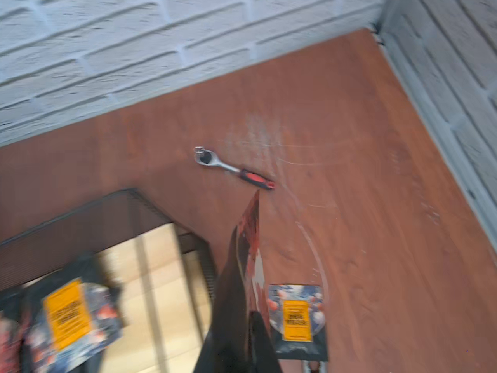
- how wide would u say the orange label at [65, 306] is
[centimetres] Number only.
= 4
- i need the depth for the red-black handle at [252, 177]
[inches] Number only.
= 18
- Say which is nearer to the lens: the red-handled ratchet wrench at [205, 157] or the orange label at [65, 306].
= orange label
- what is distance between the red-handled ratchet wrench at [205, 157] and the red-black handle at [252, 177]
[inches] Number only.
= 4
